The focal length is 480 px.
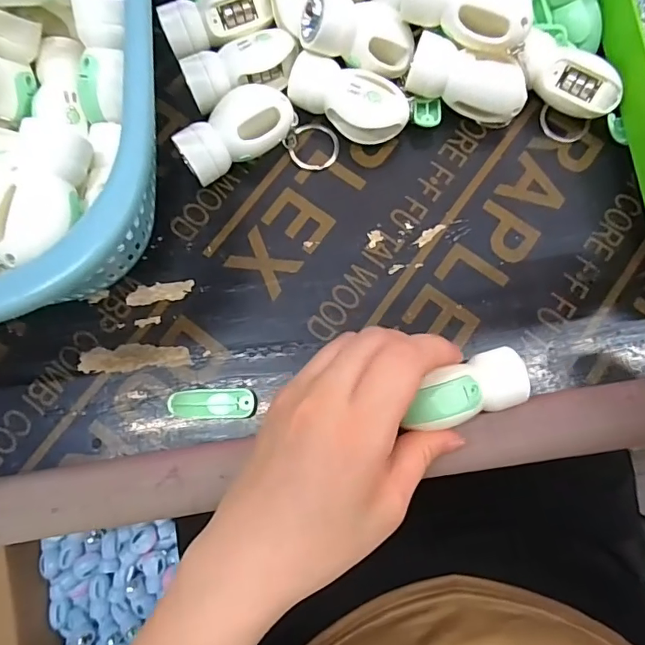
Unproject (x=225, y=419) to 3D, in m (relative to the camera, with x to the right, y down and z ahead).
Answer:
(-0.051, 0.051, 0.254)

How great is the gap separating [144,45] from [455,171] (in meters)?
0.172

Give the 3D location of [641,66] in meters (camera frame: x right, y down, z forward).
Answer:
(0.169, -0.135, 0.253)

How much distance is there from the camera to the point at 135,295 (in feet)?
0.894

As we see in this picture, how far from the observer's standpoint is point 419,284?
0.878 ft

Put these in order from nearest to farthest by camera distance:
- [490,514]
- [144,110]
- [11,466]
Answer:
[144,110] < [11,466] < [490,514]

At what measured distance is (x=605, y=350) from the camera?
255mm

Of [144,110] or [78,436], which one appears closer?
[144,110]

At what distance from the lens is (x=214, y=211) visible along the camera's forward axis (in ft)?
0.922

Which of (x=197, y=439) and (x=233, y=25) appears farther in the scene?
(x=233, y=25)

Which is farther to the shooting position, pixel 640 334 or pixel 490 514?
pixel 490 514

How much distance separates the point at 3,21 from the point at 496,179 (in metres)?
0.266

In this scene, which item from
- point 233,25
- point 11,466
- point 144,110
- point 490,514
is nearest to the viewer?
point 144,110

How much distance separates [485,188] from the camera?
0.913 ft

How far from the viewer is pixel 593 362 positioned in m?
0.255

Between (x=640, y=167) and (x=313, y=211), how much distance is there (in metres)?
0.182

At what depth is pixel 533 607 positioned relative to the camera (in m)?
0.288

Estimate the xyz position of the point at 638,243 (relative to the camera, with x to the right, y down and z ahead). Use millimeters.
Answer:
(178, -44, 267)

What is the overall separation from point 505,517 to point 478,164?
0.250 metres

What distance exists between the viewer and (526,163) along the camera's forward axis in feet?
0.920

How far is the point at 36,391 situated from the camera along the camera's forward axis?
262 mm

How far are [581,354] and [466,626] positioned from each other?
0.564 ft

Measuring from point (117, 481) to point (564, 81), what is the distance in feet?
1.057
